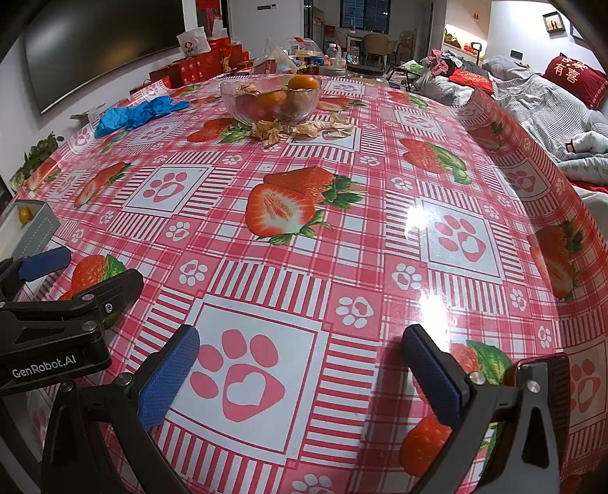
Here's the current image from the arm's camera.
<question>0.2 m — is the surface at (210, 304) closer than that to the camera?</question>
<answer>Yes.</answer>
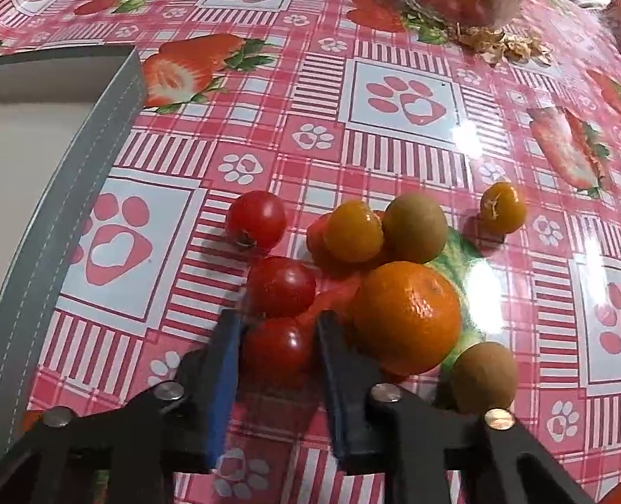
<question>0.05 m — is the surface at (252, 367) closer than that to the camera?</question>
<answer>No.</answer>
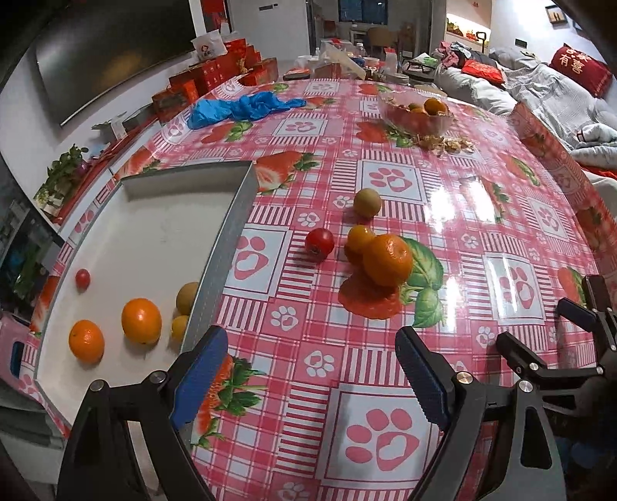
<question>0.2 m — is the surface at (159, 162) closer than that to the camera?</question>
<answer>No.</answer>
